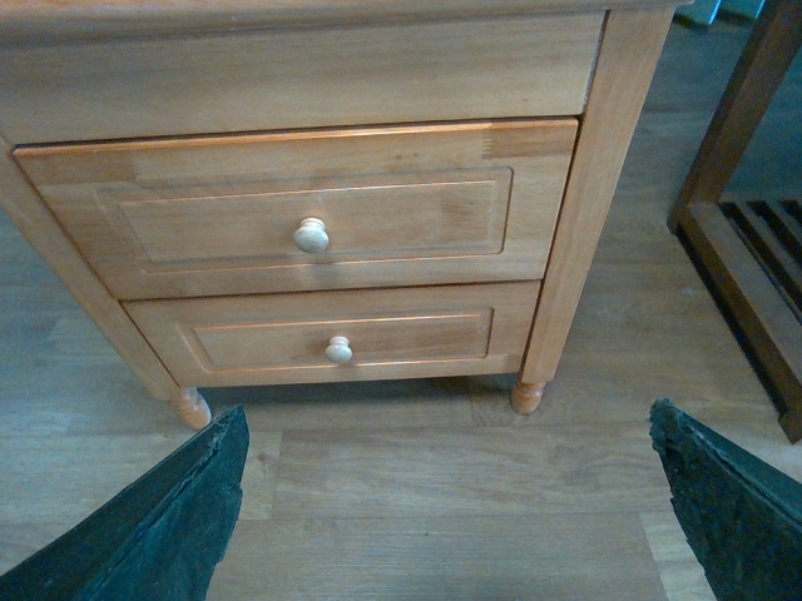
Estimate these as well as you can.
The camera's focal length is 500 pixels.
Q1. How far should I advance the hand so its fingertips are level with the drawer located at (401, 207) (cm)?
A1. 27.4 cm

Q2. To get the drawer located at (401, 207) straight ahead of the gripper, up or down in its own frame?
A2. Down

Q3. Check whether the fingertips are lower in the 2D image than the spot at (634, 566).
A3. No

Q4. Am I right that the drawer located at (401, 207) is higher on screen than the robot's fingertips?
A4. Yes

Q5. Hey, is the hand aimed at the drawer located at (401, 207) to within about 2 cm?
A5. No

